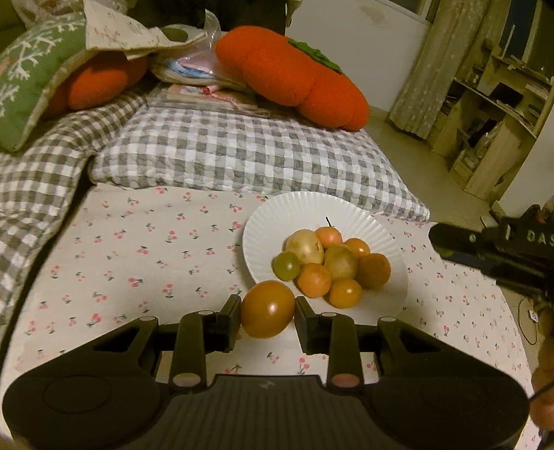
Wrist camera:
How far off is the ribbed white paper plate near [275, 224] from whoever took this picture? Somewhere near 33.4 centimeters.
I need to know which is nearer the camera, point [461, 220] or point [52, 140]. Point [52, 140] is closest.
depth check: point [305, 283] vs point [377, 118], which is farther That's point [377, 118].
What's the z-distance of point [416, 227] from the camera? Its depth is about 46.3 centimeters.
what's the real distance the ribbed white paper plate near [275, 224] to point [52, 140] Just about 36.4 centimeters.
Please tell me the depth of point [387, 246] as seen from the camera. Point [387, 246] sits about 34.8 centimeters away.
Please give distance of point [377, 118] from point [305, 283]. I get 234.2 centimeters.
